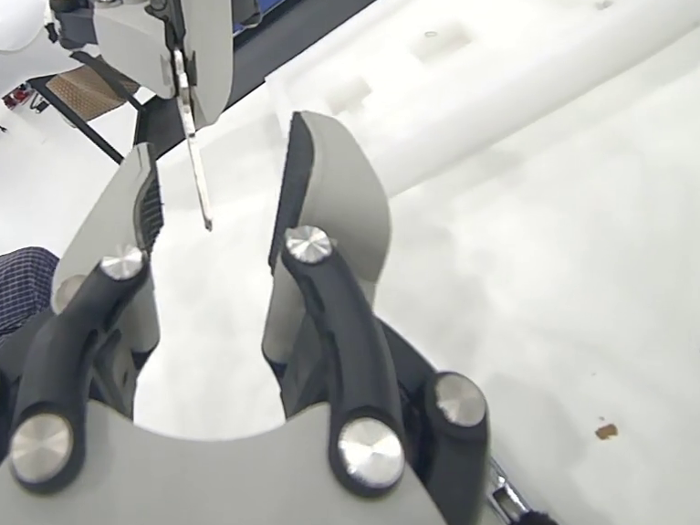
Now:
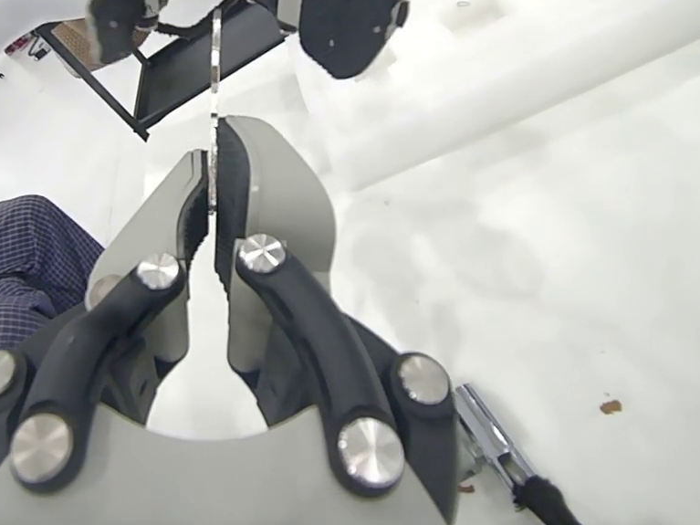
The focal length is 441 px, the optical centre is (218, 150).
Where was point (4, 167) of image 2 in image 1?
[7, 221]
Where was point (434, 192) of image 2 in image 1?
[417, 220]
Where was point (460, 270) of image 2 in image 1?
[447, 298]
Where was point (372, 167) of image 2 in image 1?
hidden
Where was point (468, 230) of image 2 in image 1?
[452, 256]
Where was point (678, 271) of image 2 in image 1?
[663, 284]
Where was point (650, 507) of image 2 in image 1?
out of view
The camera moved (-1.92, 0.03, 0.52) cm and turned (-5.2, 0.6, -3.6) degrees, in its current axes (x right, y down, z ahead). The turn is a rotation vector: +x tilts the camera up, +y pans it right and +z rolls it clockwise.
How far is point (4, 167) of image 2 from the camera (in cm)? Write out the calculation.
Same point in image 1: (7, 221)
Lens distortion: small
With the camera's turn undone = (7, 221) rotated by (5.2, -0.6, 3.6) degrees = (0, 167)
Disparity in x = 0 − 4 = -4 px, too small to triangulate
Estimated depth ≈ 207.6 cm
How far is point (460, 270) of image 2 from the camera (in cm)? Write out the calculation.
Same point in image 1: (447, 298)
Lens distortion: too large to triangulate
Estimated depth ≈ 27.3 cm
